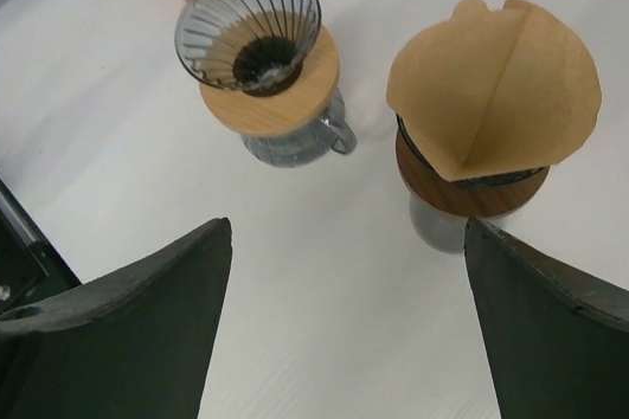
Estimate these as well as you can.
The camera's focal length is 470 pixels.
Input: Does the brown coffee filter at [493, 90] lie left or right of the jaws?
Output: right
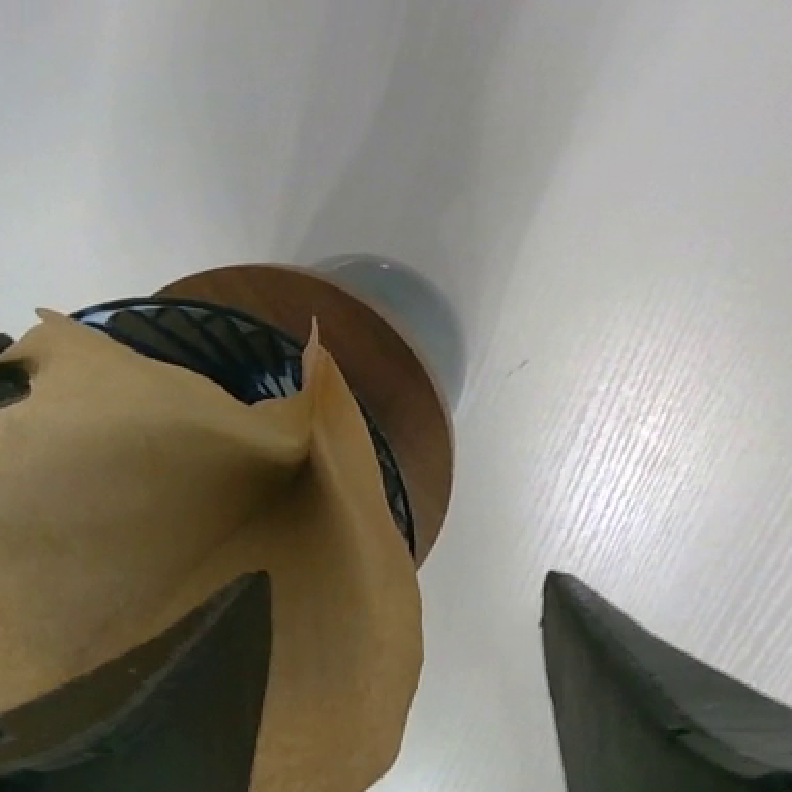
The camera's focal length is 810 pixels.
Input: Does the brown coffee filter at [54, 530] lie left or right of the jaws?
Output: left
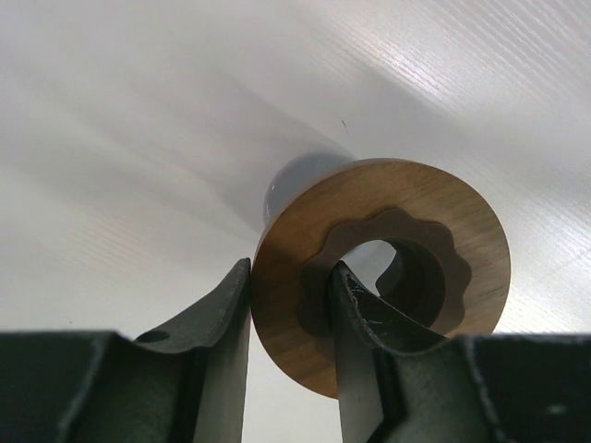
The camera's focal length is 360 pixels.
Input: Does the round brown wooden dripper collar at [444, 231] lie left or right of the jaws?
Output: right
